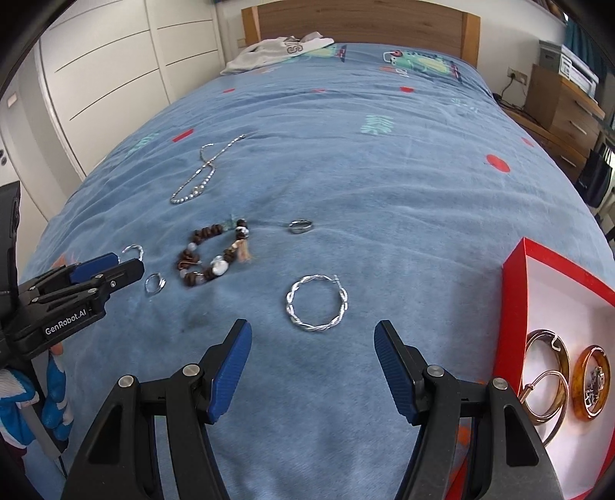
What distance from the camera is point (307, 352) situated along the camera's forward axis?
133 mm

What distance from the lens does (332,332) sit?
139 mm

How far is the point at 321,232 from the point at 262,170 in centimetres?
11.4

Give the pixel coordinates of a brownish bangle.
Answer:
(547, 344)

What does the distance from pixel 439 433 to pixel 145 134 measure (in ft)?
2.511

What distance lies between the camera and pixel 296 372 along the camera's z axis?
126 millimetres

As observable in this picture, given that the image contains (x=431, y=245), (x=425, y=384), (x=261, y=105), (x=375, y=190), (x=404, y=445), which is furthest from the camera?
(x=261, y=105)

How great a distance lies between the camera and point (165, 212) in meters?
0.224

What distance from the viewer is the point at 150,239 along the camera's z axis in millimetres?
206

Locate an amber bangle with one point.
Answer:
(590,384)

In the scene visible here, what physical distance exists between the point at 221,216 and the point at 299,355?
14.5cm

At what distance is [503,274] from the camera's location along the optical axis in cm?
15.1

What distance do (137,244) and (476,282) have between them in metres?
0.322

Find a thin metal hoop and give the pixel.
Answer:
(547, 396)

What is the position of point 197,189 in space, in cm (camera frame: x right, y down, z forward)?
(-13.1, -8.3, 23.9)

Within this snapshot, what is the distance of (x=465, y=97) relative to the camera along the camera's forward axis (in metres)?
0.512

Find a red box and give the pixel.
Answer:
(515,307)

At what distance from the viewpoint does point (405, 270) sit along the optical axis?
160mm

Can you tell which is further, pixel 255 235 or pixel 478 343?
pixel 255 235

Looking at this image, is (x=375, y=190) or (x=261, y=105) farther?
(x=261, y=105)

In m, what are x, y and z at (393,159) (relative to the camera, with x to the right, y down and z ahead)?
(0.094, -0.120, 0.247)
